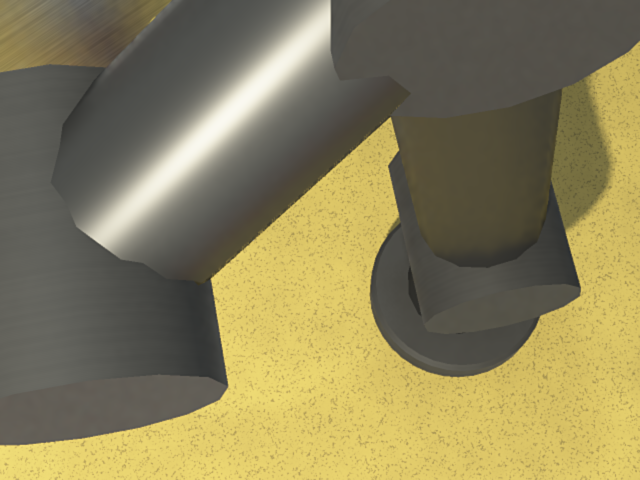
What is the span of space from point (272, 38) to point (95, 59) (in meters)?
0.47

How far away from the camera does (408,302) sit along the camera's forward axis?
0.86m

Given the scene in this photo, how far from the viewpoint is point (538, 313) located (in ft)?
2.46

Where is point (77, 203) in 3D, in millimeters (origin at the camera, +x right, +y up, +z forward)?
(-84, 13, 365)

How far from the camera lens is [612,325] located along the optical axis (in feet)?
2.92

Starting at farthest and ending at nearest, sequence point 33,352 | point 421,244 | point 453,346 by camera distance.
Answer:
point 453,346 → point 421,244 → point 33,352

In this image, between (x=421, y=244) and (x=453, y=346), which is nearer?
(x=421, y=244)

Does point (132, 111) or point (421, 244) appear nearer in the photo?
point (132, 111)

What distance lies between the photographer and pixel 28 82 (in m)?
0.38

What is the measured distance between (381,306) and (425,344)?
0.05 m

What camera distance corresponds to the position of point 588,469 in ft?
2.80

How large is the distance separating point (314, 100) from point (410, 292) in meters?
0.52

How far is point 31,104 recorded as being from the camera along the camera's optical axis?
0.38 meters

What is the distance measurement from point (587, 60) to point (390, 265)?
51.6 cm

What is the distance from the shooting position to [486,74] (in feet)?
1.18

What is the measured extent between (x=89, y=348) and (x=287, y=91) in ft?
0.35

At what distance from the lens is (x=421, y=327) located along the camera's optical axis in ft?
2.81

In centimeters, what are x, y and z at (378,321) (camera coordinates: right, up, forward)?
(4.9, -6.8, 87.1)

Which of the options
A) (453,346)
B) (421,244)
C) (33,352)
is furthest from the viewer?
(453,346)

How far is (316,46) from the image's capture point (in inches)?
13.29

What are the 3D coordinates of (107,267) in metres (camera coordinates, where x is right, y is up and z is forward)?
(-0.074, -0.010, 0.364)

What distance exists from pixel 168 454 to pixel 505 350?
0.943 feet
